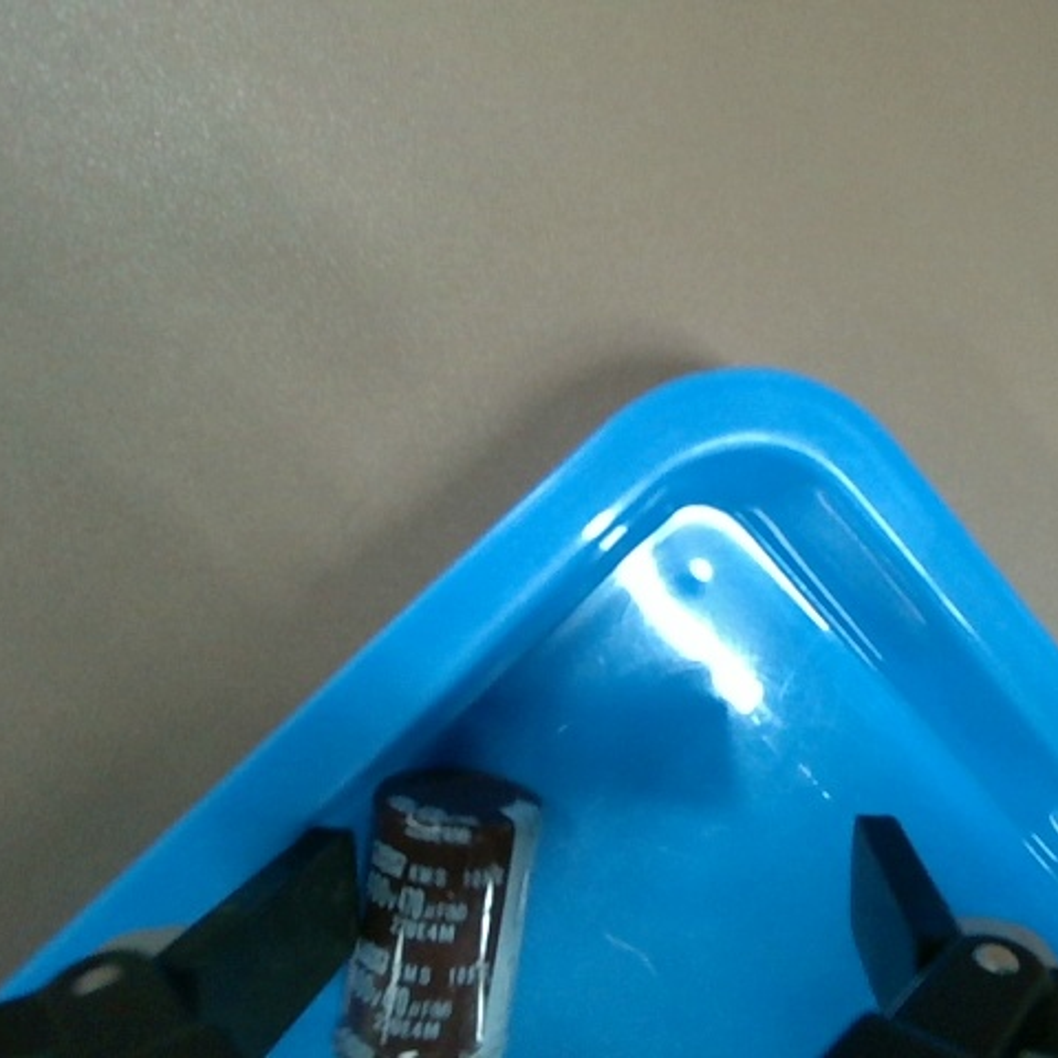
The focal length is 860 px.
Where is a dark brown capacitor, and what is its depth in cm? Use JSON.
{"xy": [439, 915], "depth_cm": 13.8}
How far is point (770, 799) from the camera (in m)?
0.182
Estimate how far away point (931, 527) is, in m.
0.154
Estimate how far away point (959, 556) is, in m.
0.155
